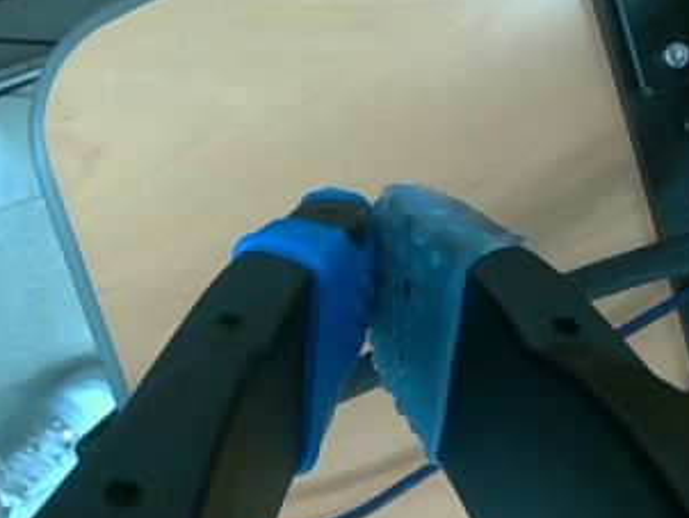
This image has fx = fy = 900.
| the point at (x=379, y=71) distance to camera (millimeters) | 370 |
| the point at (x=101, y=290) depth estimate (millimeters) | 381 |
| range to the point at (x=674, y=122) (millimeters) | 374 |
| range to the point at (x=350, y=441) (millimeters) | 399 |
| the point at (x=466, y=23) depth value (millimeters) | 368 |
